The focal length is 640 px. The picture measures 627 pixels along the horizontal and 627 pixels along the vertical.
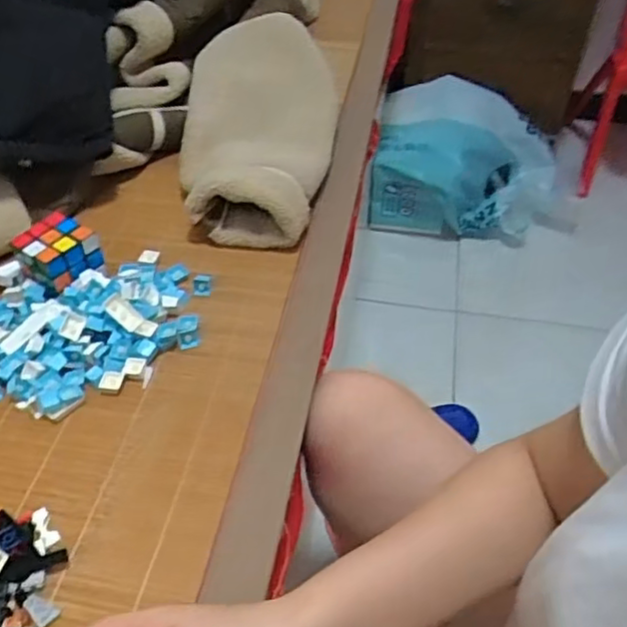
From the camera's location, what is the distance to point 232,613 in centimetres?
36.0

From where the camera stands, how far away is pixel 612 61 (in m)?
1.59

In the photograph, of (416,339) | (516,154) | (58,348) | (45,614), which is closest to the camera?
(45,614)

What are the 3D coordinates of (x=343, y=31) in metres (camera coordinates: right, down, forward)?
(0.054, -0.504, 1.146)

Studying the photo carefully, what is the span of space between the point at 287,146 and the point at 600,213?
39.88 inches

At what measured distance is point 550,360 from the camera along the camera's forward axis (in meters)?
1.32

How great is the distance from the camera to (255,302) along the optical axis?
2.151 ft

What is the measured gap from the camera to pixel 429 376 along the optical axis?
1.32m

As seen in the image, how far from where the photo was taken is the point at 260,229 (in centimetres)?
69.6

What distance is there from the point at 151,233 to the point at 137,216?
37mm

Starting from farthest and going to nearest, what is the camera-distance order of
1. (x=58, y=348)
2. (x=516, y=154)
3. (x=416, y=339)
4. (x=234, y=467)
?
(x=516, y=154)
(x=416, y=339)
(x=58, y=348)
(x=234, y=467)

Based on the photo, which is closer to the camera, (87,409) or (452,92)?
(87,409)

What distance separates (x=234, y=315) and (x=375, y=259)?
2.702 ft

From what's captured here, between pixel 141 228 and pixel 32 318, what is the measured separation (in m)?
0.18

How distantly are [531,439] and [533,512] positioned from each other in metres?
0.06

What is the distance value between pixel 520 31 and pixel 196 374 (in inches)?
52.99

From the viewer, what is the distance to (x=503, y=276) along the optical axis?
1414 millimetres

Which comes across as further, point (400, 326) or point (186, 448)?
point (400, 326)

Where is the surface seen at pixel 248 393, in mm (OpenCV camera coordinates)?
(-58, 71, 568)

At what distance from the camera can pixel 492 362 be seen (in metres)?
1.32

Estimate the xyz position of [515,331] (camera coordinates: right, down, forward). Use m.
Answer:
(0.417, 0.038, 1.323)

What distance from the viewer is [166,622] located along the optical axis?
1.185 ft
